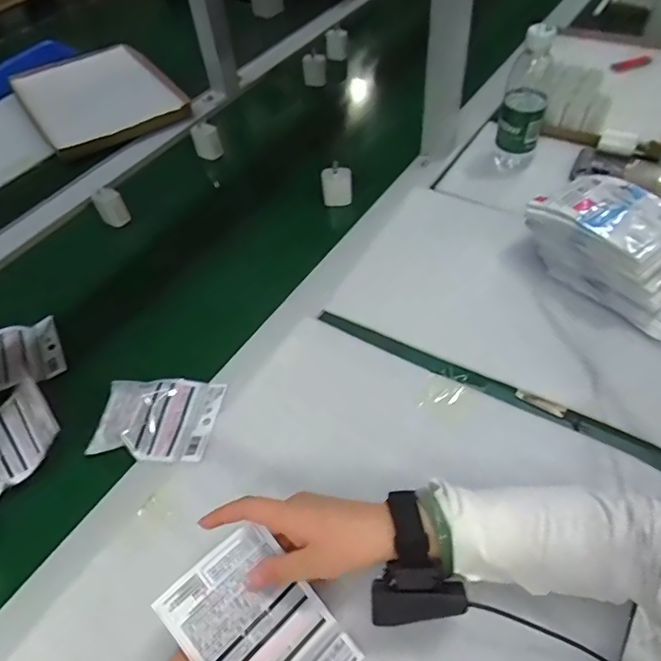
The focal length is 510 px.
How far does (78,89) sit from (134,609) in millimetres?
1025

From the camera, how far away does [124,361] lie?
797 millimetres

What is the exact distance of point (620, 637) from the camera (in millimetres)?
387

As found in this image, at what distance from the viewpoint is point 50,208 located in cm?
74.7

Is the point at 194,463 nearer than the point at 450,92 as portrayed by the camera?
Yes

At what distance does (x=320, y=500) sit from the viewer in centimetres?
41.0

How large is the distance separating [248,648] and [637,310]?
0.512m

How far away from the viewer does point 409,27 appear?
1.419 m

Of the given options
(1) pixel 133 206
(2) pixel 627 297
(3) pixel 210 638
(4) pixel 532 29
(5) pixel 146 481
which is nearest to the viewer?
(3) pixel 210 638

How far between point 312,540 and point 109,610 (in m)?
0.191

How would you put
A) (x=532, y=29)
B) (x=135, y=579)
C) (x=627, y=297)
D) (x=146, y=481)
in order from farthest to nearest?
(x=532, y=29)
(x=627, y=297)
(x=146, y=481)
(x=135, y=579)

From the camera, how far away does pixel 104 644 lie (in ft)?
1.356

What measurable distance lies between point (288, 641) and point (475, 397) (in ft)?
0.913

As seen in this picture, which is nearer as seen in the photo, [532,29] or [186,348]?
[532,29]

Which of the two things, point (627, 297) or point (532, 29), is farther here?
point (532, 29)

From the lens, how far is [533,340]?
2.222 feet

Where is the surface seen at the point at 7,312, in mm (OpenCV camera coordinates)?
(-486, -28, 763)

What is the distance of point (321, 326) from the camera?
59.9 cm

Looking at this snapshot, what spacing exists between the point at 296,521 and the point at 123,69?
106.8cm

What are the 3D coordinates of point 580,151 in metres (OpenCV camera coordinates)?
(0.386, -0.276, 0.782)

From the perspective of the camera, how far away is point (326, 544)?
391 mm

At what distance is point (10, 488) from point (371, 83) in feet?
5.238

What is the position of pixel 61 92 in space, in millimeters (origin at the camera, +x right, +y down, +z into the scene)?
(-547, -485, 1033)
